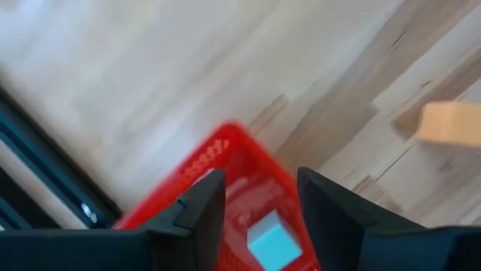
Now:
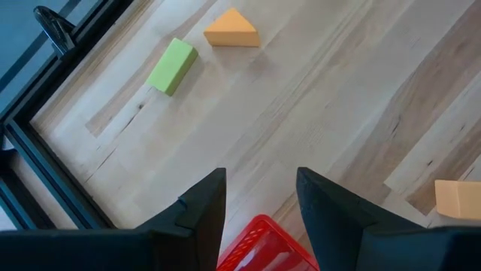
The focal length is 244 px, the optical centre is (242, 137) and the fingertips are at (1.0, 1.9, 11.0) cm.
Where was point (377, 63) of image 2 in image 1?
out of view
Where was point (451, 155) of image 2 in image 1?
[449, 78]
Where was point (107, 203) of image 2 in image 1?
[37, 107]
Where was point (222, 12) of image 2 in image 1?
out of view
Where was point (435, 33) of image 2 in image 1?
out of view
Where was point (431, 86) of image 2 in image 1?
out of view
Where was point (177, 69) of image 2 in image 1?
out of view
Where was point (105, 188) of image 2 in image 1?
[27, 83]
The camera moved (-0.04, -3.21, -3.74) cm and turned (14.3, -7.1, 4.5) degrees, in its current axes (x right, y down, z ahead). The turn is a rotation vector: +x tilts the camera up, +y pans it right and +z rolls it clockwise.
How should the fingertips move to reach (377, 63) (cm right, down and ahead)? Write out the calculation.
In image 1: out of view, so can't triangulate
Depth ≈ 24.7 cm
Right of the camera ≈ 13.9 cm
Down from the camera ≈ -7.6 cm
Offset = (right, down, depth) − fingertips = (13.9, -7.6, 24.7) − (1.0, 1.9, 11.0) = (12.9, -9.5, 13.7) cm
Between the fingers? no
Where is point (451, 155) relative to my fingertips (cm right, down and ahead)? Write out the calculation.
In image 1: (449, 78)
Lens distortion: small
Corrected for the turn = (449, 78) rotated by (-14.3, 7.1, -4.5) degrees = (494, 118)
Disparity in x = 494 − 451 = 43 px
Pixels from centre = 494 − 242 = 252 px
Depth = (focal length × move right − pixels from centre × move ahead) / disparity = (244 × (-0.04) − 252 × (-3.74)) / 43 = (-9.76 − (-942.48)) / 43 = 932.72 / 43 = 21.7 cm
Right of the camera ≈ 18.9 cm
Down from the camera ≈ 1.6 cm
Offset = (right, down, depth) − fingertips = (18.9, 1.6, 21.7) − (1.0, 1.9, 11.0) = (17.9, -0.3, 10.7) cm
Between the fingers? no
